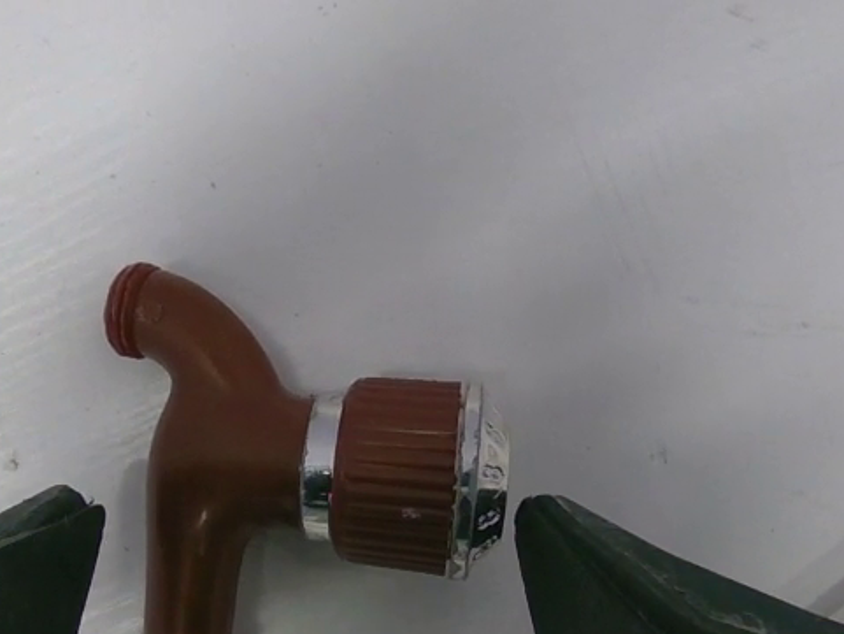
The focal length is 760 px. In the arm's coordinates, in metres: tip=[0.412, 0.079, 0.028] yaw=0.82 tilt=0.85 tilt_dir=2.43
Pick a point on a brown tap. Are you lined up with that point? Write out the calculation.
Brown tap: pixel (195, 510)
Spot straight below the gripper: (306, 510)
Gap right in the image ≈ -0.022 m
Gap up in the image ≈ 0.000 m
Image right, in the arm's axes = (cos(yaw), sin(yaw)) = (cos(0.82), sin(0.82)) = (0.682, 0.731)
Image up, in the arm's axes = (-sin(yaw), cos(yaw)) = (-0.731, 0.682)
Move = gap right × image right + gap up × image up = -0.022 × (0.682, 0.731) + 0.000 × (-0.731, 0.682) = (-0.015, -0.016) m
New position = tip + move = (0.412, 0.079) + (-0.015, -0.016) = (0.397, 0.063) m
Length of the move = √((-0.015)² + (-0.016)²) = 0.022 m
Lined up (within 0.02 m)? 0.022 ≥ 0.02, so no
